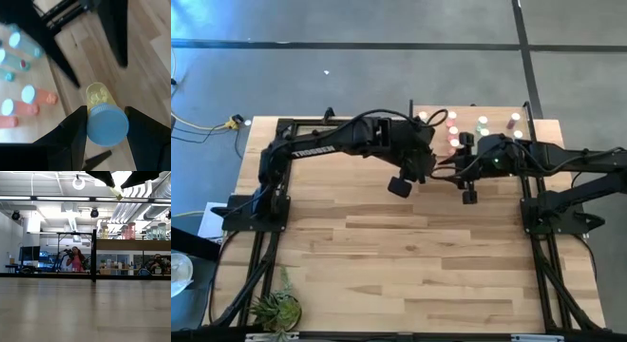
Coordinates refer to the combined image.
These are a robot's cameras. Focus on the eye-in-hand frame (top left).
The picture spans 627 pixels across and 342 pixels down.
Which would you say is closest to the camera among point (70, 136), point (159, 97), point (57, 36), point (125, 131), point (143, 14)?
point (70, 136)

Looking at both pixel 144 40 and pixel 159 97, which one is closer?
pixel 159 97

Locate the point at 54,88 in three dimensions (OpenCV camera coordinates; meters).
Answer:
(-0.057, 0.005, 0.290)

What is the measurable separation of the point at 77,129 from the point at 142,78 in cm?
32.9

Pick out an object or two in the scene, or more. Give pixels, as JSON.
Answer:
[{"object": "yellow medicine bottle", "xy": [100, 101]}]

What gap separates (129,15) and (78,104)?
28.1 centimetres

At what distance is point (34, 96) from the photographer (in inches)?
9.09

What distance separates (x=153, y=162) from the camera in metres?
0.065

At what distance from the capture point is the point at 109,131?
0.090 metres

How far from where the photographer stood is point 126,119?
88mm

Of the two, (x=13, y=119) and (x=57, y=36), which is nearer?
(x=13, y=119)

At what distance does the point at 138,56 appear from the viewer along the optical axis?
14.94 inches

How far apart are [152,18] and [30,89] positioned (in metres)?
0.343

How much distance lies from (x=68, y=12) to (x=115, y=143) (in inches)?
18.91

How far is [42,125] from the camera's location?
286 mm

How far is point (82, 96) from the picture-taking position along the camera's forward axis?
0.426 m

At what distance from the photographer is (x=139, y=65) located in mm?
374

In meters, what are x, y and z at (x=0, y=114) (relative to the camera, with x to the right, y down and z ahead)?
(-0.182, 0.063, 0.340)
